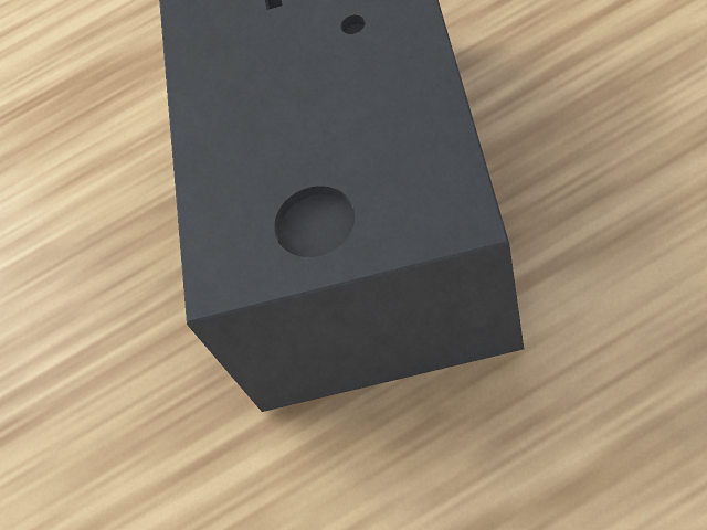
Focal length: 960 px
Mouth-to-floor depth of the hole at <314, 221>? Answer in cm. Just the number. 0.4
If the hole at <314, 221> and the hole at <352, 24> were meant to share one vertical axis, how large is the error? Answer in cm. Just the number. 6.0
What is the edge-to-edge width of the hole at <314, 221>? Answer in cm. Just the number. 1.9
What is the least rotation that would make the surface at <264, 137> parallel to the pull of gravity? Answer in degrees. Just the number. 90
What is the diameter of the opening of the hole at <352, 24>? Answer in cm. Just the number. 0.7
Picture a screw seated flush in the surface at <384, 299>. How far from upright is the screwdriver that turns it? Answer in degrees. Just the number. 90
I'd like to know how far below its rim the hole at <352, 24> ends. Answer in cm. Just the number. 0.3
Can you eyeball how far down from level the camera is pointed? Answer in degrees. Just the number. 59
